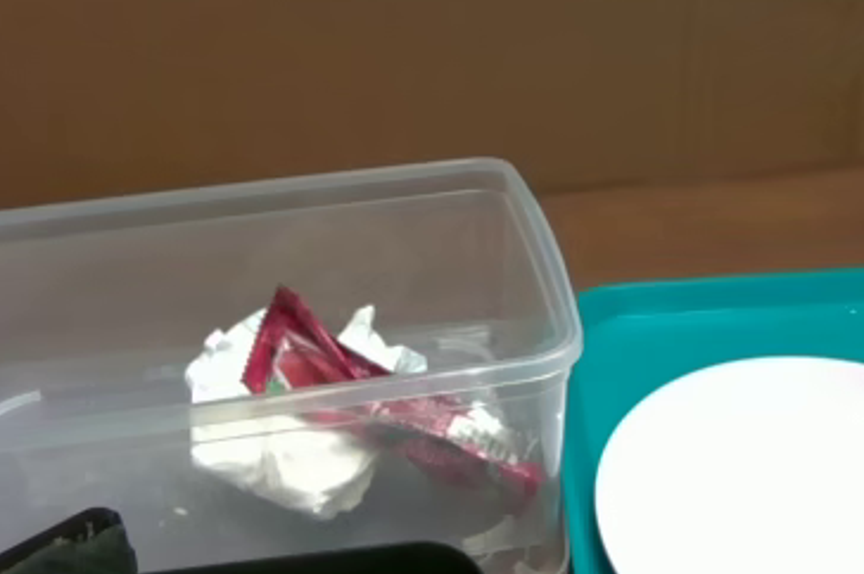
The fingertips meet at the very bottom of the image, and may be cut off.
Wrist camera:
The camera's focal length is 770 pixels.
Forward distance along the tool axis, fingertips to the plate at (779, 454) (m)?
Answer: Approximately 0.197m.
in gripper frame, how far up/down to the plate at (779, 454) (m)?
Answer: Down by 0.144m.
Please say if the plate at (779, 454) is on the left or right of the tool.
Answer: Right.
